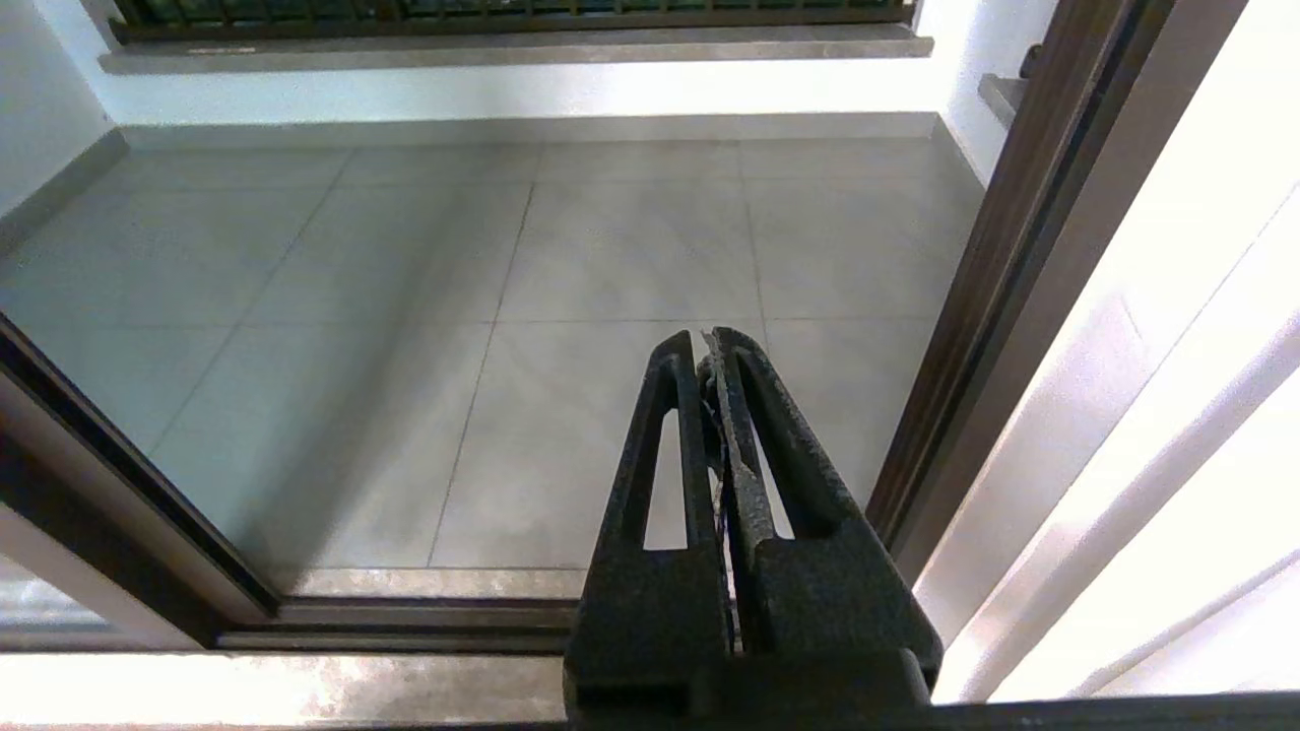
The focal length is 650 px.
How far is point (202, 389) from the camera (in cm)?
136.7
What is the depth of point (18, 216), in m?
1.729
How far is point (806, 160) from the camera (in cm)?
188.9
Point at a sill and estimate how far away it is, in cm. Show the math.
Pixel: (787, 42)
Endpoints: (99, 58), (932, 40)
Span in the image = √((932 − 99)² + (58 − 40)²) = 833 px
Actual span ≈ 241.7 cm
Depth = focal length × actual span / span in the image = 650 × 241.7 / 833 = 188.6 cm
